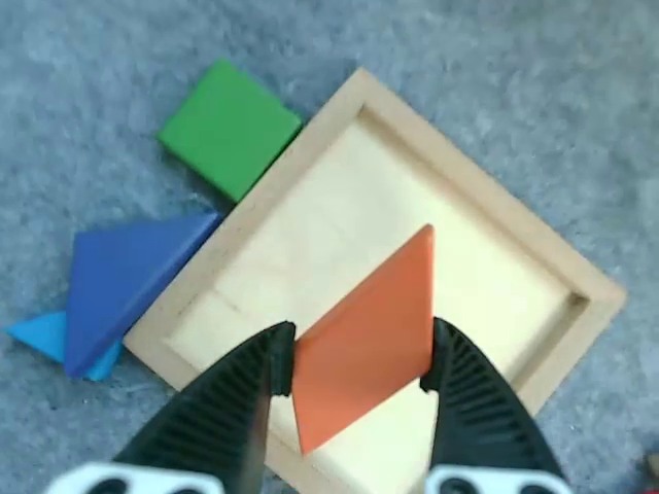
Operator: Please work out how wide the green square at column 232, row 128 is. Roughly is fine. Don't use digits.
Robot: three centimetres
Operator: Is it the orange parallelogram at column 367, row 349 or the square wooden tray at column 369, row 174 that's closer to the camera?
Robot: the orange parallelogram
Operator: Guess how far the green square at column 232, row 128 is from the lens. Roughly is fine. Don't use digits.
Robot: fifteen centimetres
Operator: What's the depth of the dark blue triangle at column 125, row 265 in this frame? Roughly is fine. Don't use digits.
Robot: fifteen centimetres
